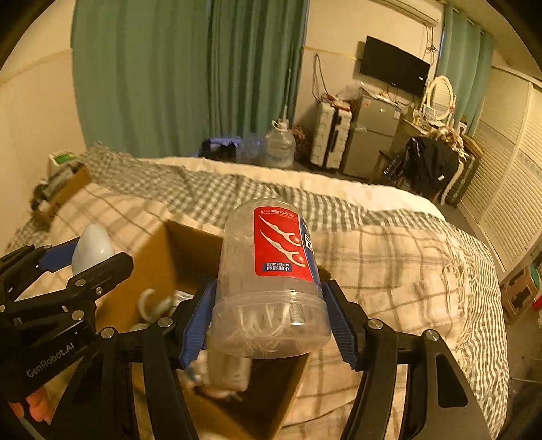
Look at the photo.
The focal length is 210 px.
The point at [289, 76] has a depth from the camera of 1.73 m.
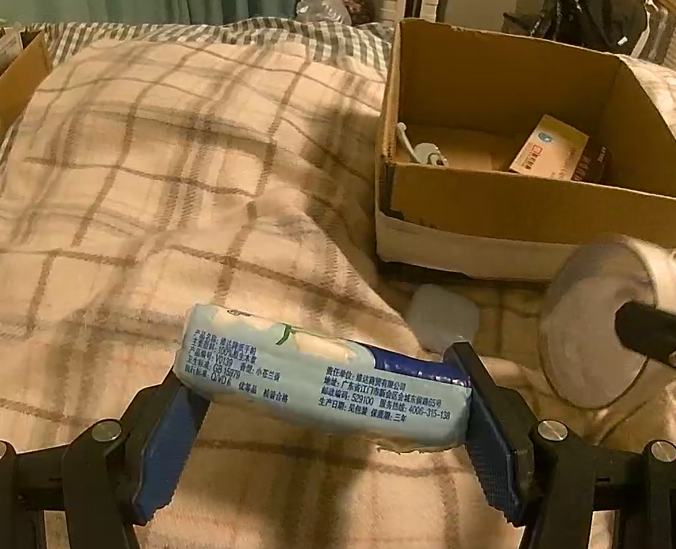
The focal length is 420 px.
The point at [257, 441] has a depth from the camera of 0.14 m.
